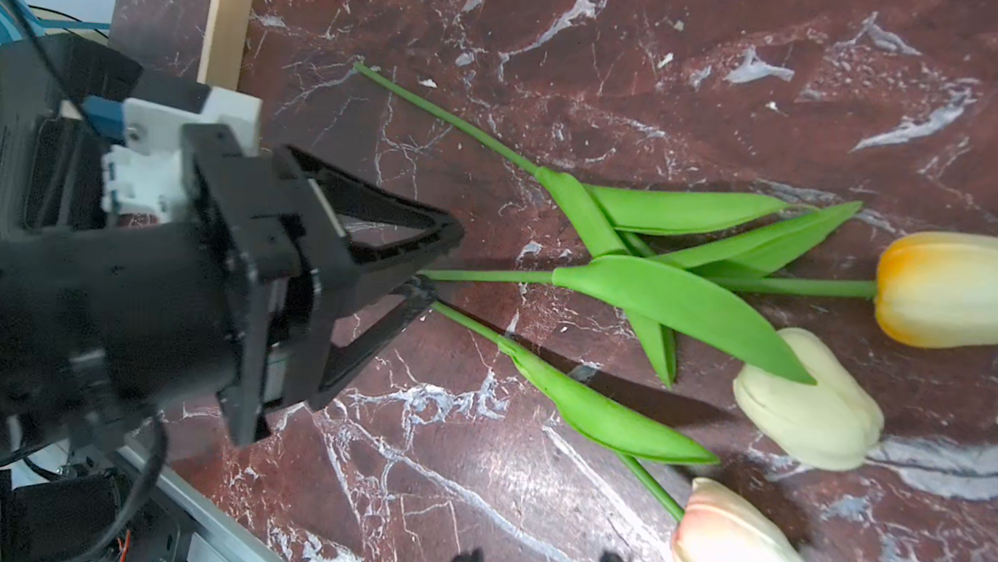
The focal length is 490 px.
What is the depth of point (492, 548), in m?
0.248
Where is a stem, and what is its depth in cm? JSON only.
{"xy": [479, 134], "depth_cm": 27.0}
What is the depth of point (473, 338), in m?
0.265
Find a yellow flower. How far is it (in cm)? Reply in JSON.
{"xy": [962, 288], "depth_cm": 14.1}
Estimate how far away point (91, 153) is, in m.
0.443
